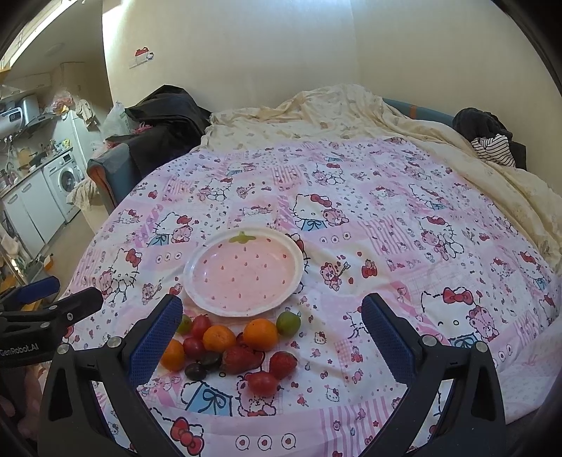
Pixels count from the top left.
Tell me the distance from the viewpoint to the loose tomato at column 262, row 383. Looks like 7.3 inches.
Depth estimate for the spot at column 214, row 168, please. About 29.0 inches.
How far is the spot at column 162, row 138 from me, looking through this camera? The spot at column 162, row 138 sits about 34.9 inches away.
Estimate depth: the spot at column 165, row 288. About 13.1 inches from the camera.
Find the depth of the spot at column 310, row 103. 49.0 inches or so.
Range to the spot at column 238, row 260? That's 15.4 inches.
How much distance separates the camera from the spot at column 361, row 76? About 51.2 inches.
